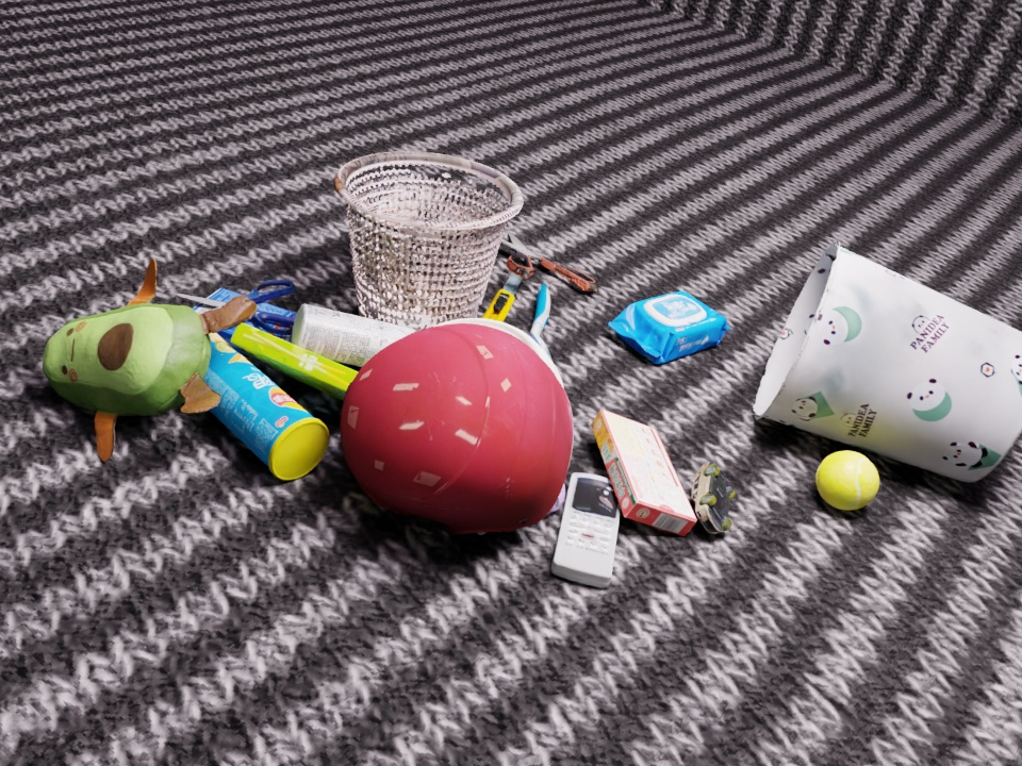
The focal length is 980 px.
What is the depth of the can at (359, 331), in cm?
114.2
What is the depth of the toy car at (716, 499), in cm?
103.3
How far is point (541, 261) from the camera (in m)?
1.42
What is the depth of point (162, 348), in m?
0.96
